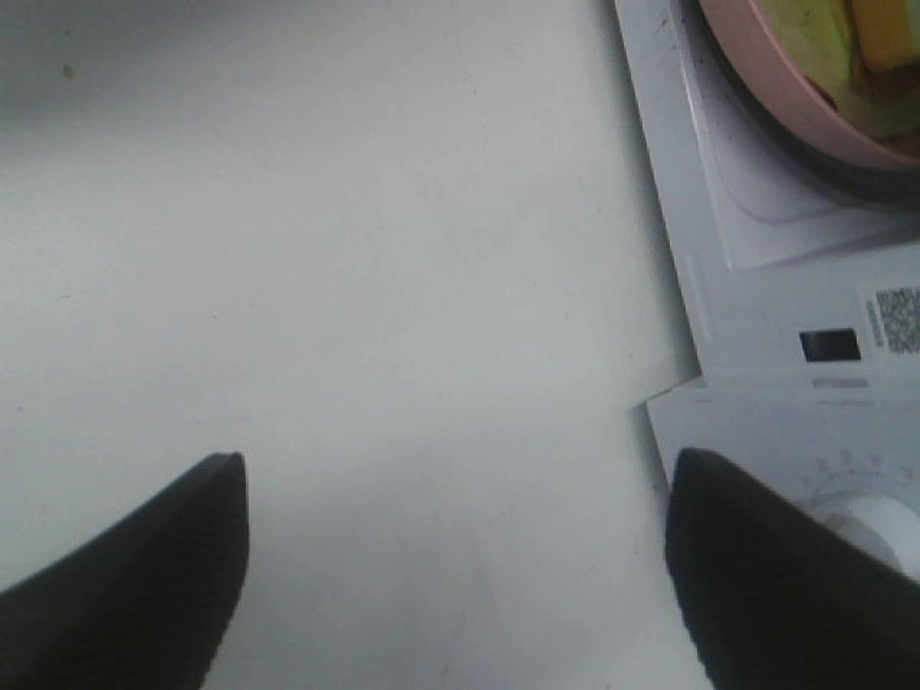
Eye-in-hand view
[INFO] measured fingertip distance to the timer dial at (870, 531): 15.4cm
